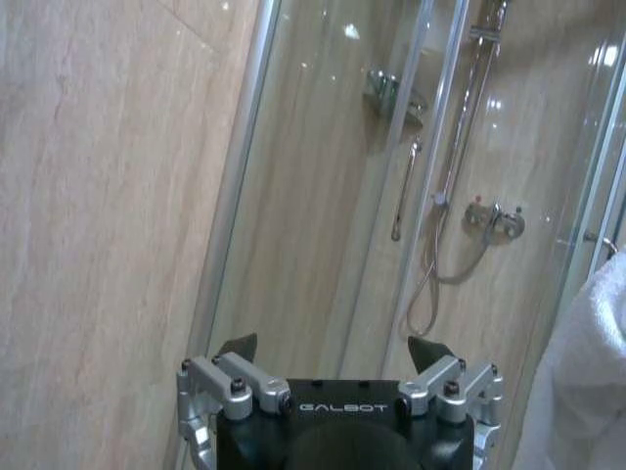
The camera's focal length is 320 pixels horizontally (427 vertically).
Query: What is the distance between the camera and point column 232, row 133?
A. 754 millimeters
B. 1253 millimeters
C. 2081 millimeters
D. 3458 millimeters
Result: A. 754 millimeters
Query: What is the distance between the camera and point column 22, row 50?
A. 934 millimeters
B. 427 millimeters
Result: B. 427 millimeters
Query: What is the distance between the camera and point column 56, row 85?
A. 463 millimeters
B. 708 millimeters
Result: A. 463 millimeters
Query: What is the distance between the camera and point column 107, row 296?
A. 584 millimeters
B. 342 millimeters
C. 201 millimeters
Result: A. 584 millimeters
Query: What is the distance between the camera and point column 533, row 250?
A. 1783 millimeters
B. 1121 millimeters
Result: B. 1121 millimeters
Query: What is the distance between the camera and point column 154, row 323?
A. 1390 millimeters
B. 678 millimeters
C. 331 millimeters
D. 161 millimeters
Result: B. 678 millimeters
